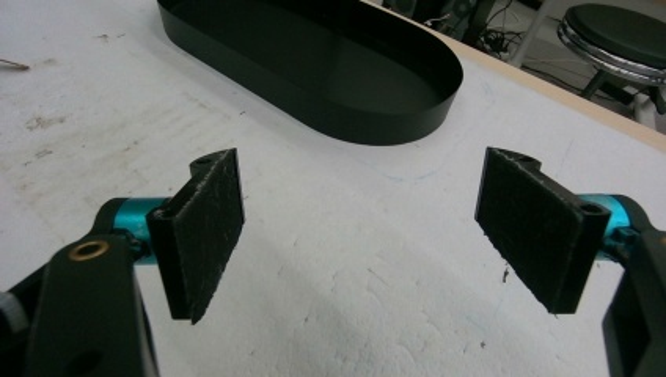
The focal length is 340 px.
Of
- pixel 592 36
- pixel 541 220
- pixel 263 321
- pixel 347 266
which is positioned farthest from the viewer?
pixel 592 36

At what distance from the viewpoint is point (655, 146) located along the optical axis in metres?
0.30

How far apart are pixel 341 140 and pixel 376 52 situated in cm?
13.7

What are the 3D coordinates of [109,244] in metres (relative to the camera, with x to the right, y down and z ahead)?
(-0.045, 0.011, 0.069)

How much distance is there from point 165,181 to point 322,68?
6.79 inches

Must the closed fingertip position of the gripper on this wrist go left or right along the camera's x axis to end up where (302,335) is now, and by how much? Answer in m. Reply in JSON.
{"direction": "left", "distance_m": 0.023}

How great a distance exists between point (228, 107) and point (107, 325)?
0.741 feet

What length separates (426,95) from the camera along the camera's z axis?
0.30 m

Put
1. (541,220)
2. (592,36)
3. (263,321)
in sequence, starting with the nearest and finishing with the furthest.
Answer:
(541,220), (263,321), (592,36)

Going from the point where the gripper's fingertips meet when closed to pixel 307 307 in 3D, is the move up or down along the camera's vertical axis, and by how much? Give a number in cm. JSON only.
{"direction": "down", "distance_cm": 5.2}

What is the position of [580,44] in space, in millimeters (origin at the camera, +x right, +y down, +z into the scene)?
(578, -334, 790)

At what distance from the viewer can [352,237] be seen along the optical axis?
19.6 centimetres

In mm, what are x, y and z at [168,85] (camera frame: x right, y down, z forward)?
(-128, -80, 265)

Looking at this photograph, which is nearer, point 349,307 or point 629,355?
point 629,355

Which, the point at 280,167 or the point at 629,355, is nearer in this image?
the point at 629,355

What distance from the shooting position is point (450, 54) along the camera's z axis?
11.58 inches

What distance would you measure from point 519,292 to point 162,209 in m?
0.19

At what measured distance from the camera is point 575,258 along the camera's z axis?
74 millimetres

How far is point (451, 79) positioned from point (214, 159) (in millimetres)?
252

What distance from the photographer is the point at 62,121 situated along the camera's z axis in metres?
0.23

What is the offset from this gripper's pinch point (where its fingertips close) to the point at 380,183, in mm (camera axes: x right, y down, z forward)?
(23, -10, 114)

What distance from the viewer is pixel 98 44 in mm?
290

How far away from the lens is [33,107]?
23.2cm

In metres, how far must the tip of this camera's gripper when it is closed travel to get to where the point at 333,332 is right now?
0.08

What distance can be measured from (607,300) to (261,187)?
208 millimetres

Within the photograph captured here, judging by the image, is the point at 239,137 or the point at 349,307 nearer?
the point at 349,307

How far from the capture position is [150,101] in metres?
0.25
